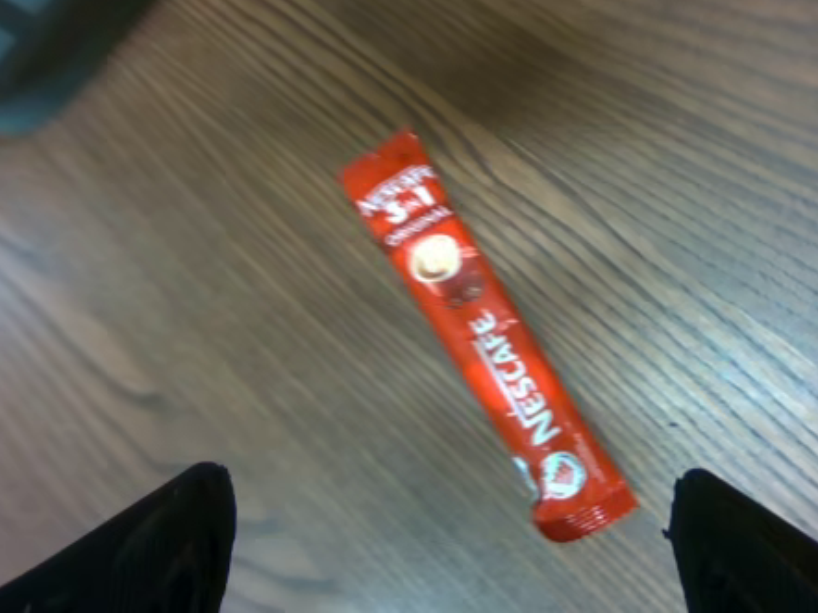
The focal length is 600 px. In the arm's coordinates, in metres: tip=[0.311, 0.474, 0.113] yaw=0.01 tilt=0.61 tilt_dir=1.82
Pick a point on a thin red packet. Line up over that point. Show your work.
Thin red packet: at (583, 499)
Where the gripper would land: (513, 435)
Gap right in the picture ≈ 0.023 m
Gap up in the picture ≈ -0.019 m
Picture right, in the arm's axes = (cos(yaw), sin(yaw)) = (cos(0.01), sin(0.01)) = (1.000, 0.010)
Picture up, in the arm's axes = (-sin(yaw), cos(yaw)) = (-0.010, 1.000)
Move = gap right × picture right + gap up × picture up = 0.023 × (1.000, 0.010) + (-0.019) × (-0.010, 1.000) = (0.023, -0.019) m
Target = tip + move = (0.311, 0.474) + (0.023, -0.019) = (0.334, 0.455) m
Distance to move = √(0.023² + (-0.019)²) = 0.030 m
Lined up to begin with (within 0.02 m)? 0.030 ≥ 0.02, so no
